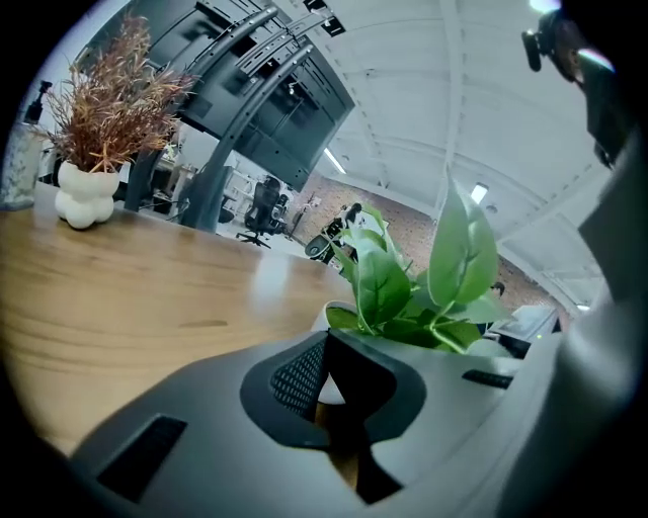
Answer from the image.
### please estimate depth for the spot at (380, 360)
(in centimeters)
Maybe 6.4 cm.

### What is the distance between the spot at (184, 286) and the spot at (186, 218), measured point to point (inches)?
The distance is about 15.5 in.

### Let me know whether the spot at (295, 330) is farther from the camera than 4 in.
Yes

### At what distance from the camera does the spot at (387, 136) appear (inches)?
That's 84.6 in.

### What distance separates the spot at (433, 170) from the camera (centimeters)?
About 221.2 cm from the camera.

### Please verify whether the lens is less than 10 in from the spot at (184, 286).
Yes

